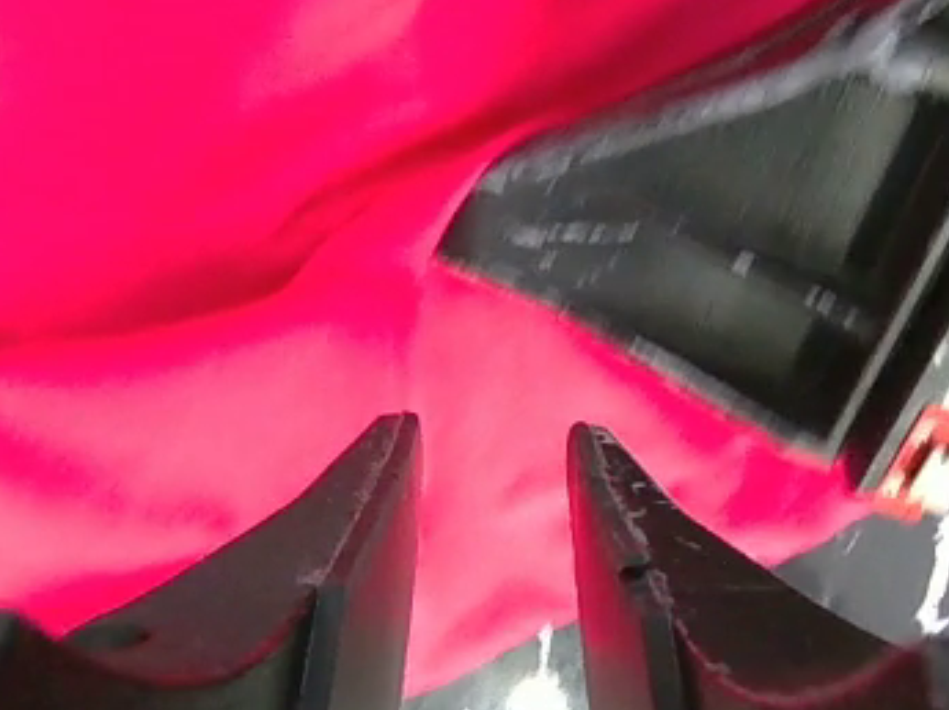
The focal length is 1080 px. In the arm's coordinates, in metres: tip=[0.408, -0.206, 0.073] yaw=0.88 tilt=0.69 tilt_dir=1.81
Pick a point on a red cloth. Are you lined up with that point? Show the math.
Red cloth: at (92, 12)
Where the gripper would land if it went straight down: (372, 333)
Gap right in the image ~ -0.041 m
Gap up in the image ~ 0.056 m
Image right, in the arm's axes = (cos(yaw), sin(yaw)) = (cos(0.88), sin(0.88)) = (0.637, 0.771)
Image up, in the arm's axes = (-sin(yaw), cos(yaw)) = (-0.771, 0.637)
Move = gap right * image right + gap up * image up = -0.041 * (0.637, 0.771) + 0.056 * (-0.771, 0.637) = (-0.069, 0.004) m
Goal = tip + move = (0.408, -0.206) + (-0.069, 0.004) = (0.339, -0.202) m
Distance to move = sqrt((-0.069)**2 + 0.004**2) = 0.069 m
Lined up (within 0.02 m)? 0.069 >= 0.02, so no
